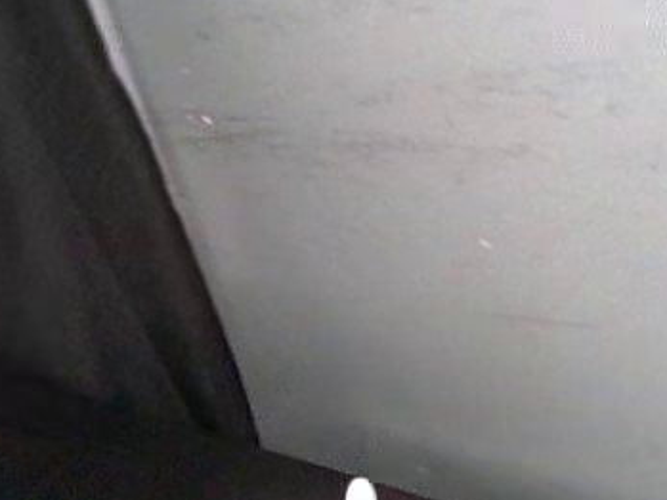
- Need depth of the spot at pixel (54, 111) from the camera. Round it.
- 0.88 m.
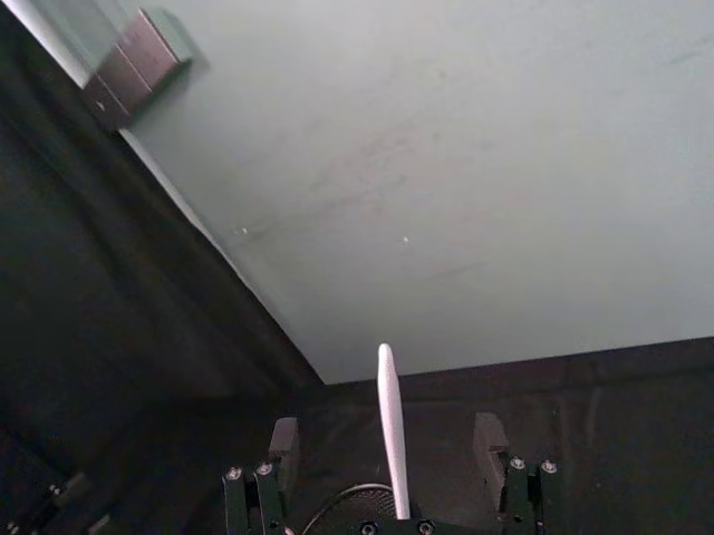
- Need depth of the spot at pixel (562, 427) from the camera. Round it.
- 0.35 m.
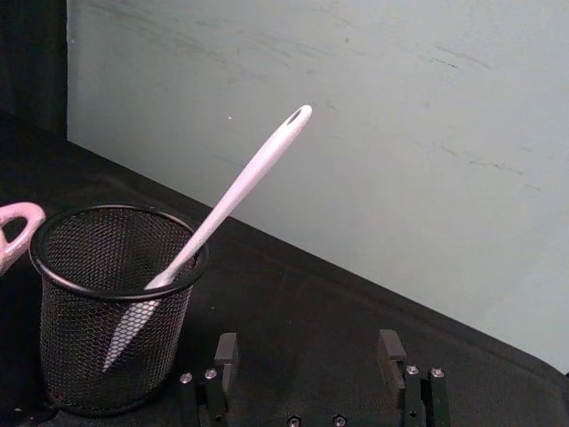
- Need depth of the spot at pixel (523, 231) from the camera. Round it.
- 0.64 m.
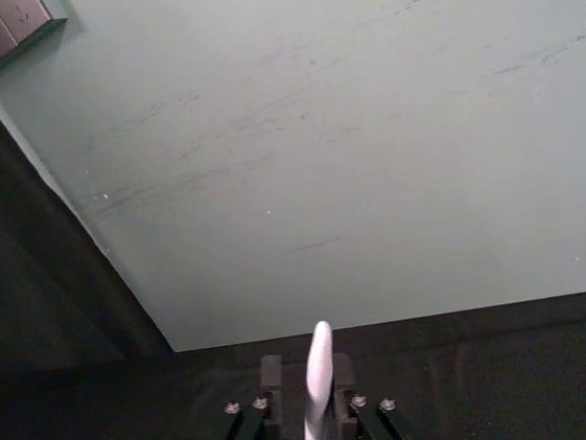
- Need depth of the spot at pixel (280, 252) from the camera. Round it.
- 0.80 m.
